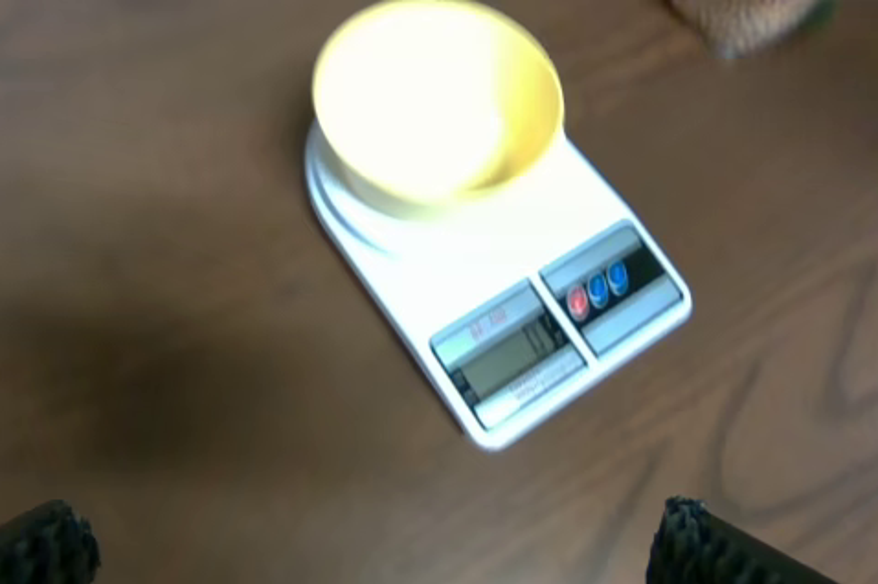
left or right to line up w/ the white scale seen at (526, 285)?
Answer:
I'd say right.
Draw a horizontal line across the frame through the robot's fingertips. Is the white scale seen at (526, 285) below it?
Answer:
No.
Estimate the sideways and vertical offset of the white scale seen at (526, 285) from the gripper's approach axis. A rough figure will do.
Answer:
It's 0.08m right and 0.04m down.
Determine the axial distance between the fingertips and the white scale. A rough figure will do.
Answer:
The white scale is 0.22m ahead.
